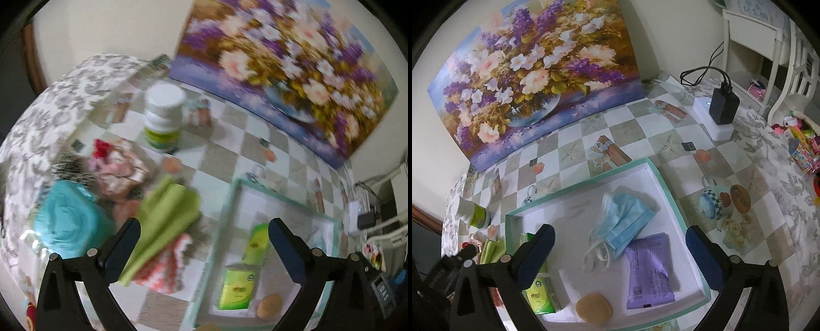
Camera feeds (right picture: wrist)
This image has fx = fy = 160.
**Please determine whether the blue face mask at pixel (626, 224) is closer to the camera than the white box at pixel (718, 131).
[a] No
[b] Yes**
[b] Yes

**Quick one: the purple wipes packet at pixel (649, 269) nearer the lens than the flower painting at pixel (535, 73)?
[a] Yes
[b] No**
[a] Yes

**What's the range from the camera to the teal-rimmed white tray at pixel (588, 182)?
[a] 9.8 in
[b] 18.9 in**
[a] 9.8 in

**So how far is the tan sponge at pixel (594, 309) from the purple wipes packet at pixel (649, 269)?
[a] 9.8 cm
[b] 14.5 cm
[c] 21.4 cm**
[a] 9.8 cm

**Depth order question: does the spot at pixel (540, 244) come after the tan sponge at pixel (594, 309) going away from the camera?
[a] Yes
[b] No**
[b] No

